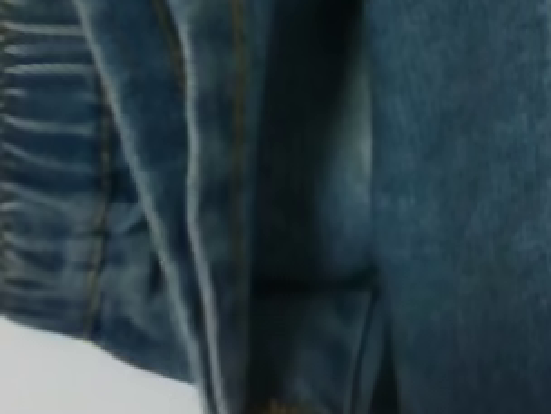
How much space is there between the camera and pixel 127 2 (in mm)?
235

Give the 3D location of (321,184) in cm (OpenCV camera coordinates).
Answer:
(1.1, -0.6, 27.0)

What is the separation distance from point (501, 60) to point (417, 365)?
0.077m

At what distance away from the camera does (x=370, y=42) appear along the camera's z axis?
0.857 ft

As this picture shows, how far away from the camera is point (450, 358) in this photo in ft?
0.896

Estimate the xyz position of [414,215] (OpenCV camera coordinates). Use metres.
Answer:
(0.034, 0.002, 0.267)

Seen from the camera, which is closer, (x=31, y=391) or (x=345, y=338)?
(x=345, y=338)

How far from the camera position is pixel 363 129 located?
27.3 cm

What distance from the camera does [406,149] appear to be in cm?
26.3

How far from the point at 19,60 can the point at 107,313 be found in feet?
0.217

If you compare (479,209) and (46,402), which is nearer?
(479,209)

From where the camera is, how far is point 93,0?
235mm

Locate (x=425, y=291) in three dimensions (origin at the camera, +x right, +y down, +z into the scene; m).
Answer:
(0.037, 0.021, 0.270)

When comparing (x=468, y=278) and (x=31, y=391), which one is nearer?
(x=468, y=278)

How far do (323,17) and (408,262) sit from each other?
0.063m

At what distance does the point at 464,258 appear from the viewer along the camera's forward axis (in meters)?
0.269

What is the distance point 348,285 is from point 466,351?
0.033 m

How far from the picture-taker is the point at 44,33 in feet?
0.887

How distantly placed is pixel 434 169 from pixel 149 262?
7.4 cm

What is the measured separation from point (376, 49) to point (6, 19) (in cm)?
9.0

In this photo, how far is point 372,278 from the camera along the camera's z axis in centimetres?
27.7
